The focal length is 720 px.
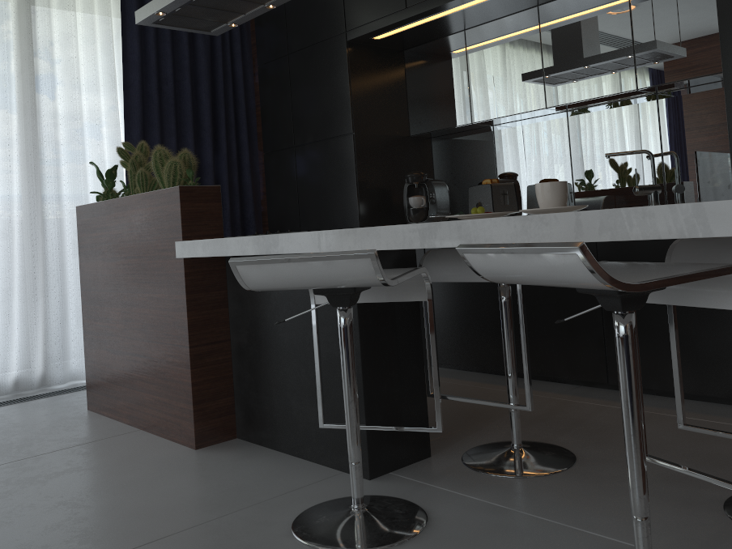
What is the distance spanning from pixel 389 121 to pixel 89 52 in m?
1.85

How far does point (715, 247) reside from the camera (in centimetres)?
171

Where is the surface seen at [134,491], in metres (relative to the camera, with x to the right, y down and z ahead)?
(-0.72, 0.67, 2.26)

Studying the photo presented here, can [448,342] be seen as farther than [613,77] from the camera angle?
Yes

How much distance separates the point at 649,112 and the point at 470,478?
2.22 m

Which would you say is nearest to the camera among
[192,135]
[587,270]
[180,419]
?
[587,270]

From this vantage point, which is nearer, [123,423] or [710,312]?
[710,312]

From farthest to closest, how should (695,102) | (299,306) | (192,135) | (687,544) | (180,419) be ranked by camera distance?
1. (192,135)
2. (695,102)
3. (180,419)
4. (299,306)
5. (687,544)

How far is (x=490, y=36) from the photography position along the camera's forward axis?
3.92 meters

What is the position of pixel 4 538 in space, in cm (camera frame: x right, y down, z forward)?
(-97, 70, 196)

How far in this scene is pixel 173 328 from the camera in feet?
8.90

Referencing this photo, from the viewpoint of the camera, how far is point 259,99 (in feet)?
15.8

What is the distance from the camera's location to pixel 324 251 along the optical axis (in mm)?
1959

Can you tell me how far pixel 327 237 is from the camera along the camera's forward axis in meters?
1.94

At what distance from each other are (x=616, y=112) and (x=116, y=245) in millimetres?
2529

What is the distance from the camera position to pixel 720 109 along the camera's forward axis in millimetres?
3269

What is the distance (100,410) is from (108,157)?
1.65 m

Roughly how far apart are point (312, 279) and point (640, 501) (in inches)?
32.1

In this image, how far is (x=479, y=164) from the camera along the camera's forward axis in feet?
14.1

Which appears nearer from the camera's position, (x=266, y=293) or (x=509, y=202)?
(x=266, y=293)

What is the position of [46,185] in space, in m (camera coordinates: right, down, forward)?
(-1.81, -0.50, 3.98)

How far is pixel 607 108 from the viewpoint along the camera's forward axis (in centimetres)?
367

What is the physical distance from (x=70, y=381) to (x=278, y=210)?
5.38 feet
